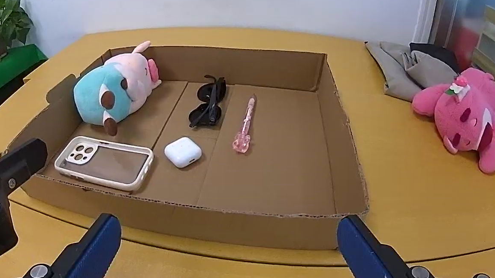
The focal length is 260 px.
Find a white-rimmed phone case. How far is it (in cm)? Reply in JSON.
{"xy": [103, 162], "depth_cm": 35.7}
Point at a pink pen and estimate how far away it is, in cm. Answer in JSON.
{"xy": [245, 126], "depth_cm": 41.6}
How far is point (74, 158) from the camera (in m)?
0.357
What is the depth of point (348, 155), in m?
0.283
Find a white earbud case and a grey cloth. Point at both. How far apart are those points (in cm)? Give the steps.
White earbud case: at (182, 153), depth: about 35.5 cm
Grey cloth: at (403, 70), depth: about 56.2 cm
Difference in the image plane: about 55.4 cm
Depth difference = 56.2 - 35.5 = 20.7 cm
Straight-line distance = sqrt(difference in the image plane^2 + depth difference^2) = sqrt(55.4^2 + 20.7^2) = 59.1 cm
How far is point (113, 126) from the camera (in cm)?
37.3
